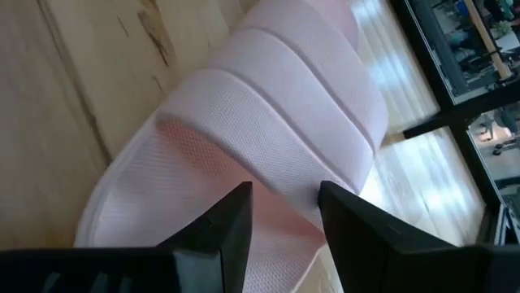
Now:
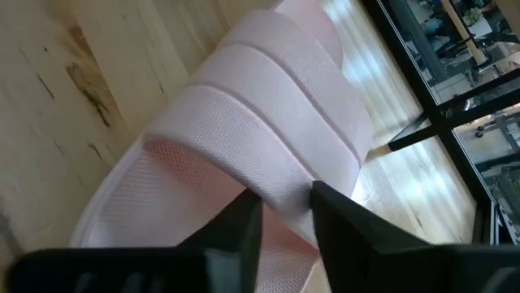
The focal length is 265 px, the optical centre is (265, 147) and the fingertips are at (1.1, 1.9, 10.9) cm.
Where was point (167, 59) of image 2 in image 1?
[214, 19]
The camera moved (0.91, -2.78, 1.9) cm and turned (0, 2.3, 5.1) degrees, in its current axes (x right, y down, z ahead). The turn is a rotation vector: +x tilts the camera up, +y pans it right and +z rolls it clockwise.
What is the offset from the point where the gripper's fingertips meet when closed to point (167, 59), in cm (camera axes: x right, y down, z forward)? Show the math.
In image 1: (214, 19)
Lens distortion: small
Without the rotation = (214, 19) rotated by (0, -2.3, -5.1) degrees = (192, 23)
Shift in y = 23 − 59 = -36 px
Pixels from centre = 23 − 147 = -124 px
Depth = (focal length × move down − pixels from centre × move ahead) / shift = (265 × (-2.78) − (-124) × 1.9) / (-36) = (-736.7 − (-235.6)) / (-36) = -501.1 / (-36) = 13.9 cm
Right of the camera = (x − centre x) × depth / focal length = (167 − 265) × 13.9 / 265 = -5.1 cm
Down from the camera = (y − centre y) × depth / focal length = (59 − 147) × 13.9 / 265 = -4.6 cm
Offset = (right, down, depth) − fingertips = (-5.1, -4.6, 13.9) − (1.1, 1.9, 10.9) = (-6.2, -6.5, 3.0) cm
Is that point where the fingertips would close? no
